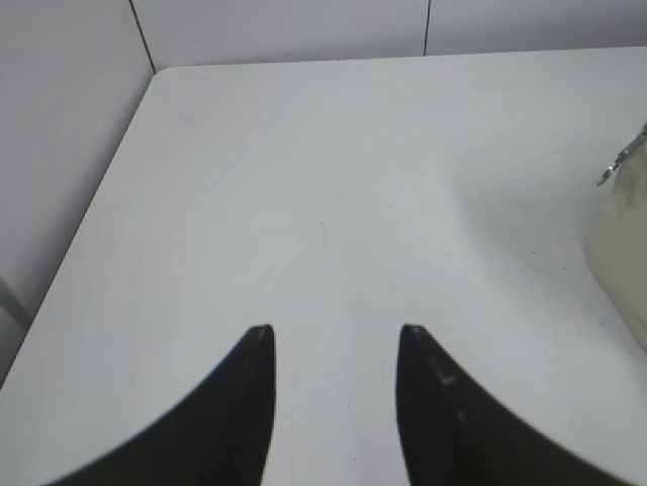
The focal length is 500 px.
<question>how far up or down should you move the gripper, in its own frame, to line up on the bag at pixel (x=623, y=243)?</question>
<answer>65 mm down.</answer>
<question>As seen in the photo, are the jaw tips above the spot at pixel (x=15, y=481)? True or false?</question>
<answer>True.</answer>
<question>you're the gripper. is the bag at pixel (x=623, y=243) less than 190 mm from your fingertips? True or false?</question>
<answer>False.</answer>
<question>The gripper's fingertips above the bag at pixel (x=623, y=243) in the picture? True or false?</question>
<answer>False.</answer>
